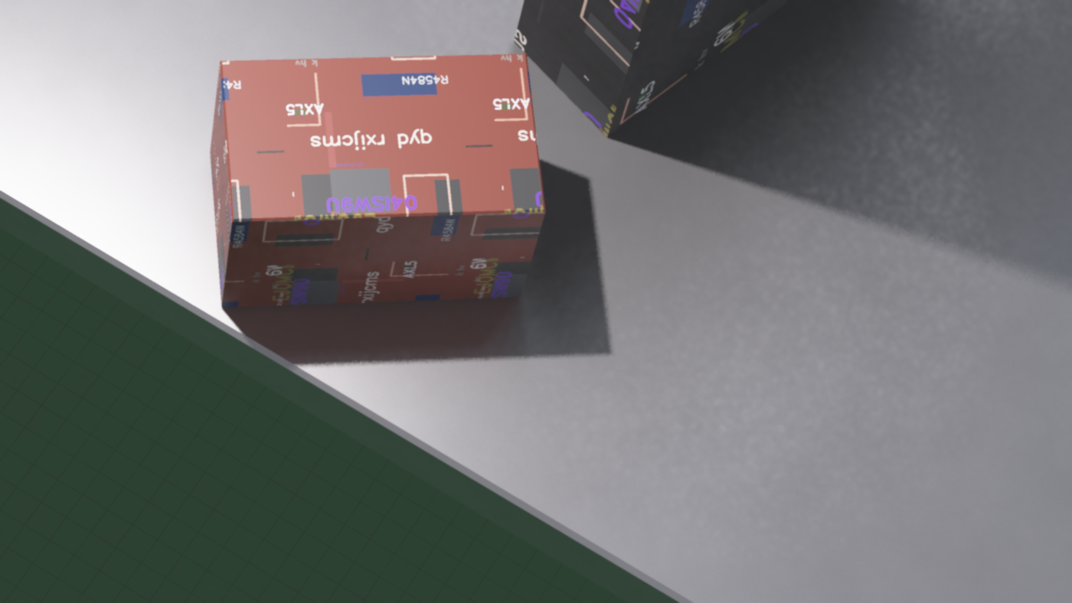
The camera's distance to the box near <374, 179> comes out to 1.31 m.
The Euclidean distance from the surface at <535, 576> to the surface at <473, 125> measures 1.01 m.
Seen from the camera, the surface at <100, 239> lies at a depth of 1.37 m.
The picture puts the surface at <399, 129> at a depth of 1.32 m.
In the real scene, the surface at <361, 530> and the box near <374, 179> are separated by 1.01 m, point to point.
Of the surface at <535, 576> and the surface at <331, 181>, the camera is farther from the surface at <535, 576>.
